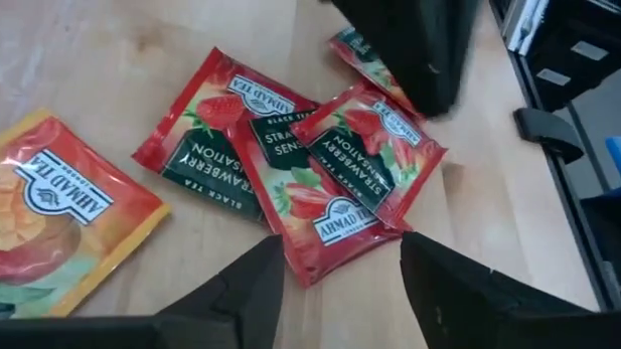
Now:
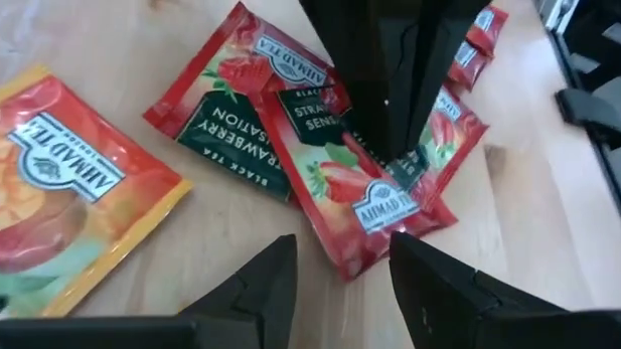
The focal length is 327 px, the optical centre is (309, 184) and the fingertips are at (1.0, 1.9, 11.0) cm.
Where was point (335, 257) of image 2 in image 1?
[296, 266]
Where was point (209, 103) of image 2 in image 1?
[189, 140]
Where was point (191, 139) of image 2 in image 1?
[174, 172]
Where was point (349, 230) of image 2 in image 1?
[309, 242]
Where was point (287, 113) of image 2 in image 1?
[258, 139]
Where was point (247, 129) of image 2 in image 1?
[222, 160]
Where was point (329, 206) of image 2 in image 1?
[292, 222]
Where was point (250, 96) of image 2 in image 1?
[224, 130]
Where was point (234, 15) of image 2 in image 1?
[210, 60]
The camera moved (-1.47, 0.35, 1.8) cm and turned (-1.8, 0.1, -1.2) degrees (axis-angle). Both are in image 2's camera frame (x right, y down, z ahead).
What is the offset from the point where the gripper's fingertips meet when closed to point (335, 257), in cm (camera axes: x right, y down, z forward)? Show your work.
Same point in image 1: (296, 266)
Lens distortion: small
Without the rotation = (296, 266) rotated by (1.8, -0.1, 1.2) degrees = (294, 255)
Shift in x = 294 − 335 = -41 px
Pixels from centre = 294 − 309 = -15 px
Depth = (focal length × move right − pixels from centre × move ahead) ÷ shift = (327 × (-1.47) − (-15) × 1.8) ÷ (-41) = (-480.69 − (-27)) ÷ (-41) = -453.69 ÷ (-41) = 11.1 cm
Right of the camera = (x − centre x) × depth ÷ focal length = (335 − 309) × 11.1 ÷ 327 = 0.9 cm
Down from the camera = (y − centre y) × depth ÷ focal length = (257 − 184) × 11.1 ÷ 327 = 2.5 cm
From the fingertips = (right, down, depth) − fingertips = (0.9, 2.5, 11.1) − (1.0, 1.9, 11.0) = (-0.1, 0.6, 0.1) cm
Between the fingers? yes
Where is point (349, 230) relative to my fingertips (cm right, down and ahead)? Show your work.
Same point in image 1: (309, 242)
Lens distortion: small
Without the rotation = (309, 242) rotated by (1.8, -0.1, 1.2) degrees = (307, 231)
Shift in x = 307 − 349 = -42 px
Pixels from centre = 307 − 309 = -2 px
Depth = (focal length × move right − pixels from centre × move ahead) ÷ shift = (327 × (-1.47) − (-2) × 1.8) ÷ (-42) = (-480.69 − (-3.6)) ÷ (-42) = -477.09 ÷ (-42) = 11.4 cm
Right of the camera = (x − centre x) × depth ÷ focal length = (349 − 309) × 11.4 ÷ 327 = 1.4 cm
Down from the camera = (y − centre y) × depth ÷ focal length = (230 − 184) × 11.4 ÷ 327 = 1.6 cm
From the fingertips = (right, down, depth) − fingertips = (1.4, 1.6, 11.4) − (1.0, 1.9, 11.0) = (0.4, -0.3, 0.4) cm
Between the fingers? maybe
